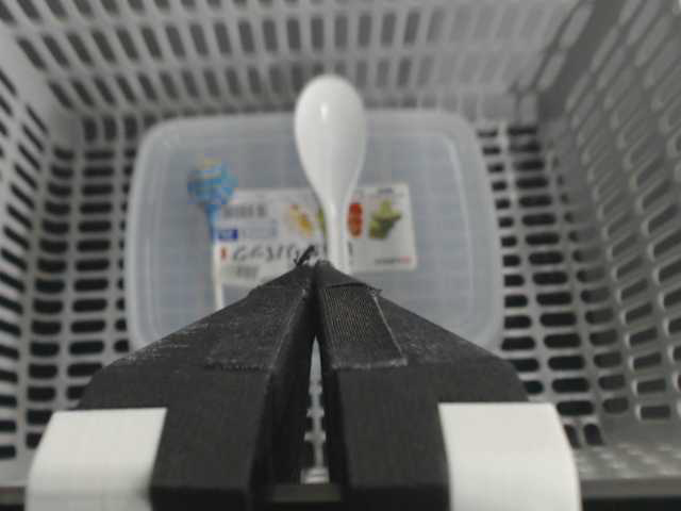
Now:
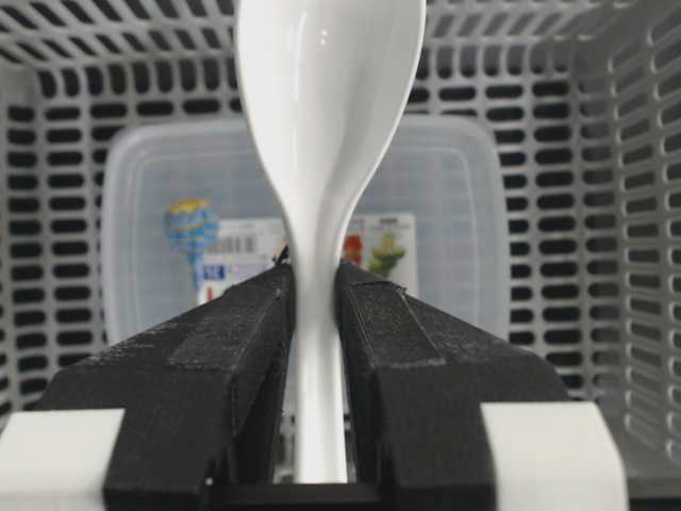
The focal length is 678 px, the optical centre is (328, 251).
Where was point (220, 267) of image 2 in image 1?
[234, 230]
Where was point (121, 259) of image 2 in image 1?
[144, 220]
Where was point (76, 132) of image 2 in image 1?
[107, 173]
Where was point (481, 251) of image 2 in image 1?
[471, 214]
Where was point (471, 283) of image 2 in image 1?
[465, 241]
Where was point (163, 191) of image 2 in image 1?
[186, 168]
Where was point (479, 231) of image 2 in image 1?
[467, 198]
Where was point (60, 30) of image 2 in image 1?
[107, 68]
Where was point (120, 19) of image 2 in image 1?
[158, 60]
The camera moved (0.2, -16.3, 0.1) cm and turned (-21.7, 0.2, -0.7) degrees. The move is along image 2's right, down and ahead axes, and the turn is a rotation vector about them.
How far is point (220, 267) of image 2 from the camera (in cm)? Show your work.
Same point in image 1: (234, 230)
Lens distortion: small
Corrected for the turn = (234, 230) rotated by (21.7, -0.2, 0.7) degrees = (225, -45)
Disparity in y = -45 - 267 = -312 px
Pixels from centre = -45 - 251 = -296 px
Depth = (focal length · move down - pixels from centre · move ahead) / disparity = (678 · (-16.3) - (-296) · 0.1) / (-312) = (-11051.4 - (-29.6)) / (-312) = -11021.8 / (-312) = 35.3 cm
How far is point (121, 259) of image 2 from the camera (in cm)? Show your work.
Same point in image 1: (144, 220)
Lens distortion: small
Corrected for the turn = (144, 220) rotated by (21.7, -0.2, 0.7) degrees = (126, -58)
Disparity in y = -58 - 259 = -317 px
Pixels from centre = -58 - 251 = -309 px
Depth = (focal length · move down - pixels from centre · move ahead) / disparity = (678 · (-16.3) - (-309) · 0.1) / (-317) = (-11051.4 - (-30.9)) / (-317) = -11020.5 / (-317) = 34.8 cm
